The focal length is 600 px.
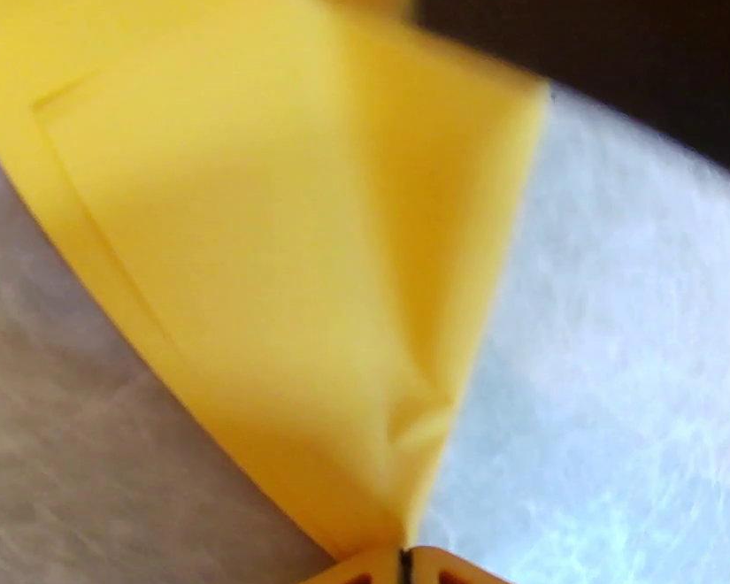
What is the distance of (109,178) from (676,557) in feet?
0.568

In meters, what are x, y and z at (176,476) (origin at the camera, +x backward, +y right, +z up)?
(-0.076, -0.026, -0.025)

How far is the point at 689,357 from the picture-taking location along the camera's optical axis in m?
0.124

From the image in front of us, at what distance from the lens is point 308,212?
7.6 cm

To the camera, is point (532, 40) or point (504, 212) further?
point (504, 212)

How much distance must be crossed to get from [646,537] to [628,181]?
3.65 inches

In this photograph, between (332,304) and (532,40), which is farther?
(332,304)

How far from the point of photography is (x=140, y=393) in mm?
72

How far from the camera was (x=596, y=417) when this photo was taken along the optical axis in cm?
11.1

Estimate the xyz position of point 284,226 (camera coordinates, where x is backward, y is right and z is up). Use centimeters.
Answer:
(-7.5, -1.0, 0.8)

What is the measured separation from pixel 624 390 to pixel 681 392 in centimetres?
2.4

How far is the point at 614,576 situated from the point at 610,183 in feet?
0.324

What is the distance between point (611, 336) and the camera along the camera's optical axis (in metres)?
0.109

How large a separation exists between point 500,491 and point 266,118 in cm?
7.6

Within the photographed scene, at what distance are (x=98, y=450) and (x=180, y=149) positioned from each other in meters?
0.040

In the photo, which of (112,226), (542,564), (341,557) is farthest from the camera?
(542,564)

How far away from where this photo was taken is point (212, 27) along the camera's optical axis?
66 mm

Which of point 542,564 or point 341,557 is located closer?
point 341,557

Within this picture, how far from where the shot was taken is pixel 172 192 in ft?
0.224

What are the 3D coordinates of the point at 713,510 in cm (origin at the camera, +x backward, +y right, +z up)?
(-14.9, 10.6, -6.8)

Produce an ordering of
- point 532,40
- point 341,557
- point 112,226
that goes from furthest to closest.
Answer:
point 341,557
point 112,226
point 532,40

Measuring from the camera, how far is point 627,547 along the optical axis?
0.422 ft

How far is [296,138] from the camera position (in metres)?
0.074
